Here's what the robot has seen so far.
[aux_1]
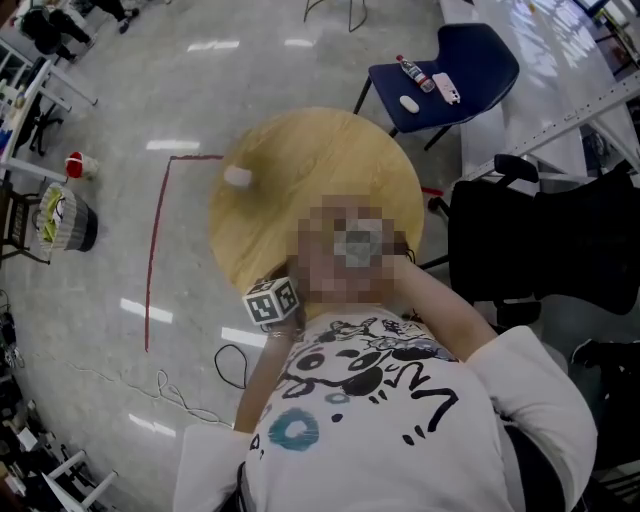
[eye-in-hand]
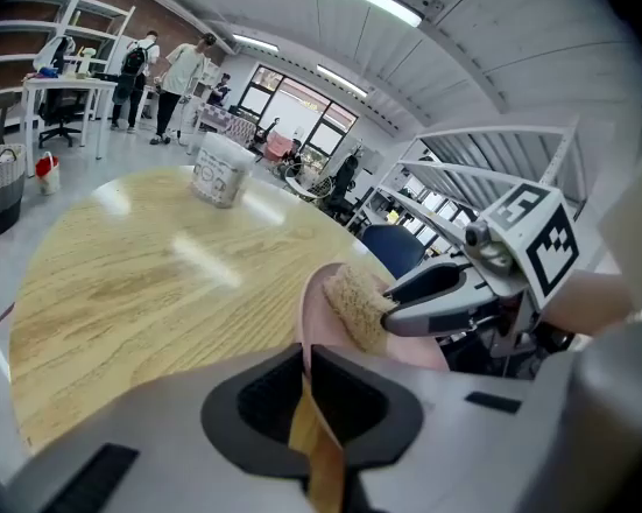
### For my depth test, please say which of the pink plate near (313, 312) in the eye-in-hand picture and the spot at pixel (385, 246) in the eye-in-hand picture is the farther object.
the spot at pixel (385, 246) in the eye-in-hand picture

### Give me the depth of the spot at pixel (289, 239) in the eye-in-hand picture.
0.27 metres

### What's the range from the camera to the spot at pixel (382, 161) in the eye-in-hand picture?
4.93 metres

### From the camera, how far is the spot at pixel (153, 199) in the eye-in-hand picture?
0.15 metres

